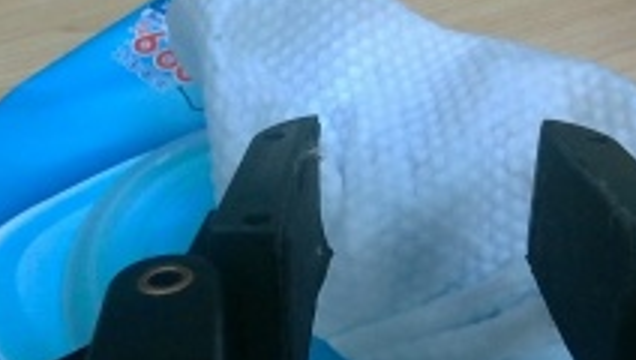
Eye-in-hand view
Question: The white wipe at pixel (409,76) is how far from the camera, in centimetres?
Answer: ~12.3 cm

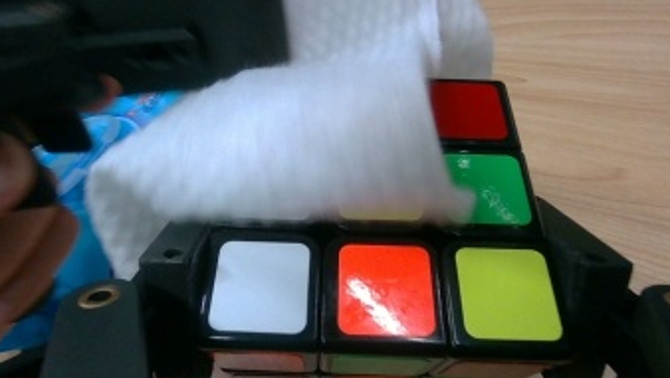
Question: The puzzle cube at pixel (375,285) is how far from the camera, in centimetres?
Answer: ~7.2 cm

